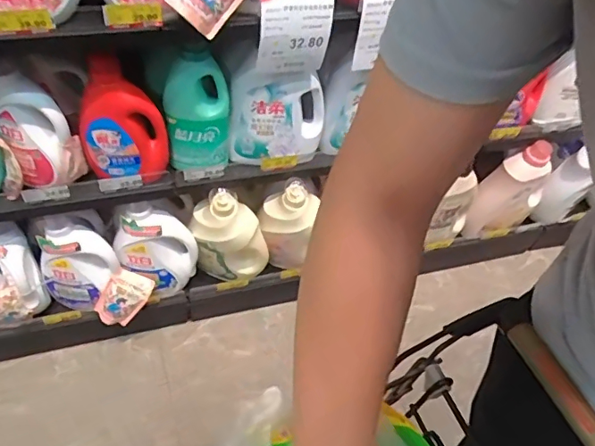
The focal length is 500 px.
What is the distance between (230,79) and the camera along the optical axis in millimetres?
1073

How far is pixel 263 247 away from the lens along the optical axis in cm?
134.9

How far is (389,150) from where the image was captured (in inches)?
13.45

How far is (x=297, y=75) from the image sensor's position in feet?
3.537

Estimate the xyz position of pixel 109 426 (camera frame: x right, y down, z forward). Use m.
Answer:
(-0.500, 0.542, 1.301)

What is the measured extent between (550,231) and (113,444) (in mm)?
1627

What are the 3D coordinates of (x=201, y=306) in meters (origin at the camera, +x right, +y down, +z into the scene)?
(-0.284, 0.247, 1.463)

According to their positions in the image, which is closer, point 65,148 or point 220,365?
point 65,148

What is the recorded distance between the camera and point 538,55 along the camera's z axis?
0.302 m

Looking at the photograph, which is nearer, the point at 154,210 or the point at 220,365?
the point at 154,210

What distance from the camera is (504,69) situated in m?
0.295

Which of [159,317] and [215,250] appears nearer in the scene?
[215,250]

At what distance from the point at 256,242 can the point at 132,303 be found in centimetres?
36.9

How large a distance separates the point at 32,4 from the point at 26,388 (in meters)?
1.017

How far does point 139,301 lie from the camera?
1314 mm

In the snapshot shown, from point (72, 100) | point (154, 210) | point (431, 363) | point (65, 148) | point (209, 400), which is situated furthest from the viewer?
point (209, 400)

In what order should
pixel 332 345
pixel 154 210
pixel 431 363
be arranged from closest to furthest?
pixel 332 345 < pixel 431 363 < pixel 154 210

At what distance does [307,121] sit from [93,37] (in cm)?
50.8

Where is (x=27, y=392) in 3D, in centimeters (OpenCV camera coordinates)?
(-73.9, 46.3, 132.7)

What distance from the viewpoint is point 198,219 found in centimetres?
125.3

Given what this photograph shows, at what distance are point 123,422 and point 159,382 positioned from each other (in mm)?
140

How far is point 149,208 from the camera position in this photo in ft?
4.036

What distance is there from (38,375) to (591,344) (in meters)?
1.380
